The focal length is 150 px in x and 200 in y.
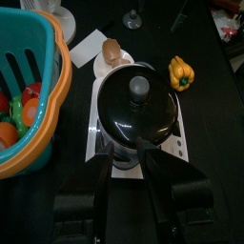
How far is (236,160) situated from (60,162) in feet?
1.148

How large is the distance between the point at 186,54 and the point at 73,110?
322 mm

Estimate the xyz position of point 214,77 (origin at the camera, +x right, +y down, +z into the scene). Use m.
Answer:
(0.243, -0.090, 0.389)

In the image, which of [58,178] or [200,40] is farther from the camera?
[200,40]

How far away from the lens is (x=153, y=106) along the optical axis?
0.203m

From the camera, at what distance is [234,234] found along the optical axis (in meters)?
0.256

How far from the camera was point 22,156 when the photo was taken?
0.443 feet

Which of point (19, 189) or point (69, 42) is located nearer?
point (19, 189)

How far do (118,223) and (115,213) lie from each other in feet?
0.042

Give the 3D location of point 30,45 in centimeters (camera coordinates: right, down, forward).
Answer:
(-15.1, -9.5, 24.1)

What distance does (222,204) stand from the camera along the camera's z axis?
27.2 cm

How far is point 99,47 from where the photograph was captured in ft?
1.288

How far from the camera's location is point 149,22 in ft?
1.478

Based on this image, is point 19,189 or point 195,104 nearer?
point 19,189

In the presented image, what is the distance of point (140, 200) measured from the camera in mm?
259

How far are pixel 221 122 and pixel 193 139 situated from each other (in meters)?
0.085

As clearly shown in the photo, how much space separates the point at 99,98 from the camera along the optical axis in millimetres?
211

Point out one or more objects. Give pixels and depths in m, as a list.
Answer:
- lidded pot [138, 108]: 0.200 m
- basket [33, 91]: 0.255 m
